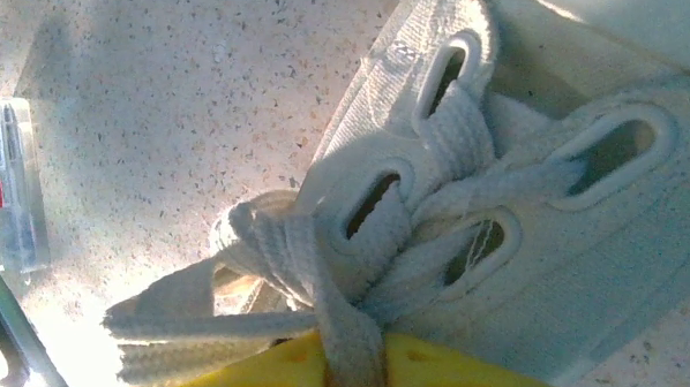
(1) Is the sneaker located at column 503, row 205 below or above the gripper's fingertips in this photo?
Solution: above
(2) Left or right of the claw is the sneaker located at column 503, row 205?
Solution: right
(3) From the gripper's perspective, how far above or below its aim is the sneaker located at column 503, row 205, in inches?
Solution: up: 1.2
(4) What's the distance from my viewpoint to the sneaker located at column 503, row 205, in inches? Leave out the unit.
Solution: 3.3
